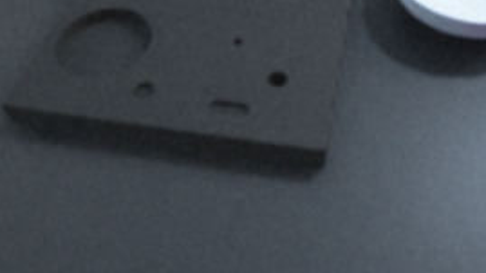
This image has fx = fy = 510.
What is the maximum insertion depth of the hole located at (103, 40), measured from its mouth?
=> 1 cm.
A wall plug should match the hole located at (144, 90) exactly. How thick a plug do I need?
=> 1 cm.
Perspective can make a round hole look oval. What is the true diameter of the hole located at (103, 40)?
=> 5 cm.
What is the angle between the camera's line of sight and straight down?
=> 35°.
